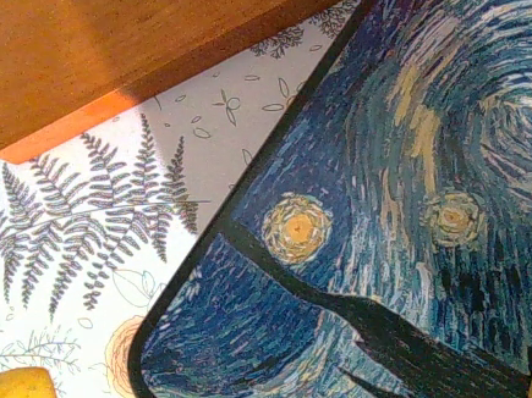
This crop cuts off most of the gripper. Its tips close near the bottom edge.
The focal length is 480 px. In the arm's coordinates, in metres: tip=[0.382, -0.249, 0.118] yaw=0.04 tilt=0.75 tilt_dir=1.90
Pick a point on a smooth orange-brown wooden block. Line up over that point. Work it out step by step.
Smooth orange-brown wooden block: pixel (71, 54)
Where the gripper would land: (308, 380)
Error right in the picture ≈ -0.137 m
Error up in the picture ≈ 0.152 m
Picture right, in the arm's axes = (cos(yaw), sin(yaw)) = (cos(0.04), sin(0.04)) = (0.999, 0.040)
Picture up, in the arm's axes = (-sin(yaw), cos(yaw)) = (-0.040, 0.999)
Move = error right · picture right + error up · picture up = -0.137 · (0.999, 0.040) + 0.152 · (-0.040, 0.999) = (-0.143, 0.146) m
New position = tip + move = (0.382, -0.249) + (-0.143, 0.146) = (0.239, -0.103) m
Length of the move = √((-0.143)² + 0.146²) = 0.204 m
Lined up before moving (within 0.02 m)? 0.204 ≥ 0.02, so no
